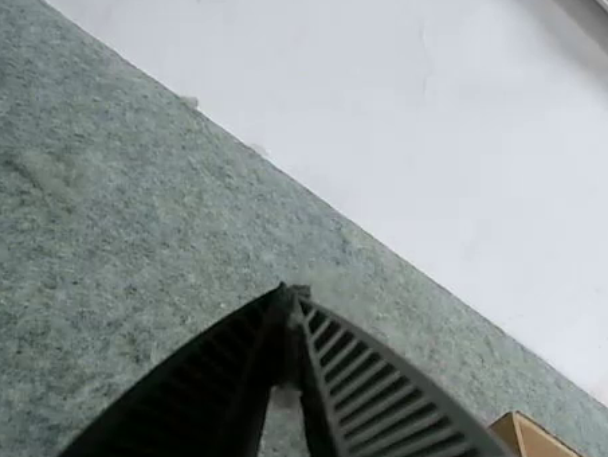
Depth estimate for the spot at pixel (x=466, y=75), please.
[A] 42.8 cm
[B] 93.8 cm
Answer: A
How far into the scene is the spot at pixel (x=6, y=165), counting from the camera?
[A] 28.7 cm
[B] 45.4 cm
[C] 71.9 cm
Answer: A
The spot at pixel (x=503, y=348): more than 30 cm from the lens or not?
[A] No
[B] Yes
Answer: B
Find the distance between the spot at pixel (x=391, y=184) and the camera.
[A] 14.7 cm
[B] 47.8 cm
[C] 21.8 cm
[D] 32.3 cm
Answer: B
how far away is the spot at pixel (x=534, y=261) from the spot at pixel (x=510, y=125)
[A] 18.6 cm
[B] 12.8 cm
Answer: B
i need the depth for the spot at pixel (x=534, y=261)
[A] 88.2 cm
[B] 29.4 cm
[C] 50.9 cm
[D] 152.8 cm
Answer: C
